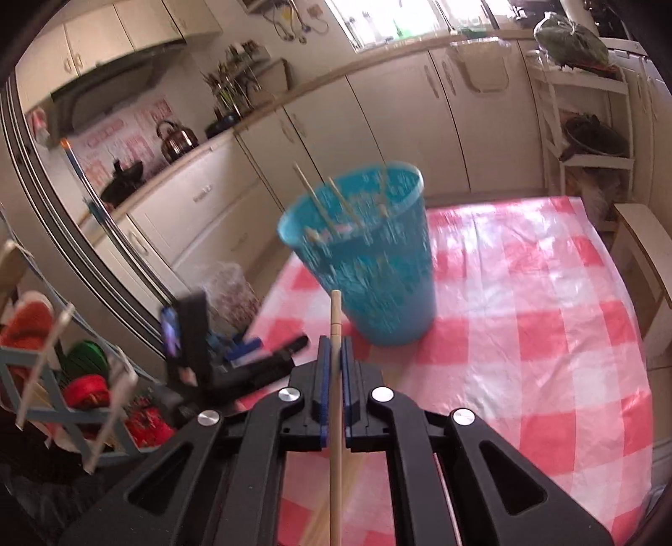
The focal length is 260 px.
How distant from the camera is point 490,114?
0.720 m

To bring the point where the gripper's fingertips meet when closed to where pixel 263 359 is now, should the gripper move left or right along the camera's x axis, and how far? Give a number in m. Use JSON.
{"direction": "left", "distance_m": 0.067}

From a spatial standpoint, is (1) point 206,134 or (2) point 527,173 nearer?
(2) point 527,173

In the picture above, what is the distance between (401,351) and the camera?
0.877ft

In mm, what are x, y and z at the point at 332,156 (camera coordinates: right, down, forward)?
(-20, -626, 1189)

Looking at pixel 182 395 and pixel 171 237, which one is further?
pixel 171 237

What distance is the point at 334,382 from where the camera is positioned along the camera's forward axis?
0.379ft

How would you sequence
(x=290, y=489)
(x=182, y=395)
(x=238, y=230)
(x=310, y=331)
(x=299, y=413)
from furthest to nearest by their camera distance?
(x=238, y=230) > (x=310, y=331) > (x=290, y=489) > (x=182, y=395) > (x=299, y=413)

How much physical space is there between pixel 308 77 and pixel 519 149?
1.347 metres

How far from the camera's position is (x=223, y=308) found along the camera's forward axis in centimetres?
99.3

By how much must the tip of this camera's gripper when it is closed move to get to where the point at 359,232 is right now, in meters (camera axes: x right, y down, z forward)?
(0.015, -0.070, 0.042)

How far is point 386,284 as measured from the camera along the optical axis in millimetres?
207

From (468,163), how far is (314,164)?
30.34 inches

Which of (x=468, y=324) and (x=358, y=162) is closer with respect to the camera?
(x=468, y=324)

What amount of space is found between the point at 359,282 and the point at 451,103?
100.0 centimetres

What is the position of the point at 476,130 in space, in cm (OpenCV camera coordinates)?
(57.1, -61.1, 80.2)

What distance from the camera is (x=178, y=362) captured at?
179 millimetres

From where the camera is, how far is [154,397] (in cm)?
17.6

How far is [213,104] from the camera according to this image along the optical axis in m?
1.510

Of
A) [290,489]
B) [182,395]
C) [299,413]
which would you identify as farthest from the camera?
[290,489]

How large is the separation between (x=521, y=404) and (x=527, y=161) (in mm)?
1082

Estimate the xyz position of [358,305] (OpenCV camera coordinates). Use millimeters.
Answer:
(20, 21, 229)

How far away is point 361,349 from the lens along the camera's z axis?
0.293 meters

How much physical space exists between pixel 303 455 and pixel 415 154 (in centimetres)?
115.5

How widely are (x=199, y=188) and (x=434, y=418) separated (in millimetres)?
1372

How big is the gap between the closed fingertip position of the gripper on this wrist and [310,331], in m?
0.222

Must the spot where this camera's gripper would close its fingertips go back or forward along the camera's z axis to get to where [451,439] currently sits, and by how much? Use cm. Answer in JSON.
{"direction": "back", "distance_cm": 7.0}
